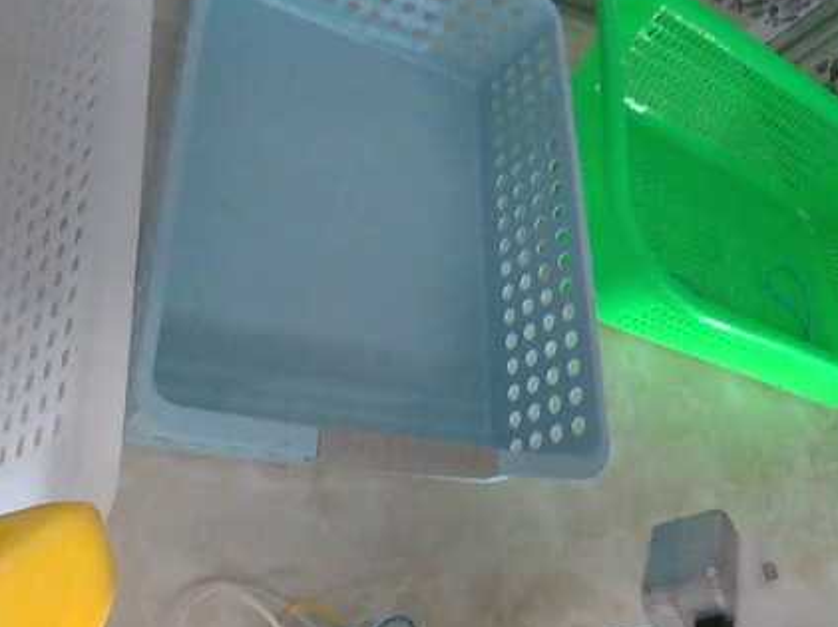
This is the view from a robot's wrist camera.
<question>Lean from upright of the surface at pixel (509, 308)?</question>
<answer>About 3°.</answer>
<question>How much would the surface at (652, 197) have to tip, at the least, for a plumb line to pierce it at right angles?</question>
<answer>About 1°.</answer>
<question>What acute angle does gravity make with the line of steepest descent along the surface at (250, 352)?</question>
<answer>About 89°.</answer>
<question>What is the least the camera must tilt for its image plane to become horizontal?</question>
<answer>About 37°.</answer>
